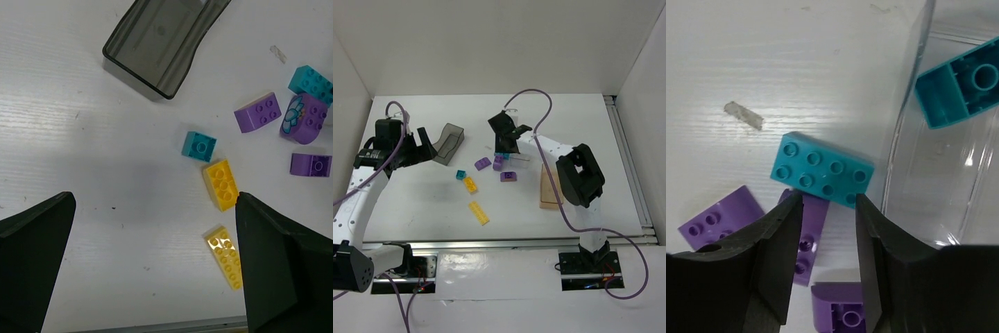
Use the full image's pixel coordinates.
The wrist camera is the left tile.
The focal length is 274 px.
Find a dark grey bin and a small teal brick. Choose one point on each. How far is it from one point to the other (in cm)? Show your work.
Dark grey bin: at (161, 41), depth ≈ 32.0 cm
Small teal brick: at (199, 146), depth ≈ 34.0 cm
Gap across the image ≈ 13.1 cm
Depth gap = 34.0 - 32.0 = 2.0 cm
Total distance = √(gap across the image² + depth gap²) = √(13.1² + 2.0²) = 13.3 cm
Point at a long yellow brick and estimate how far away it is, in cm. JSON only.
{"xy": [226, 255], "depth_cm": 37.7}
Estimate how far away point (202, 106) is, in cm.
34.6
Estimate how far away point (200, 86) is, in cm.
34.2
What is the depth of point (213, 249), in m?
0.371
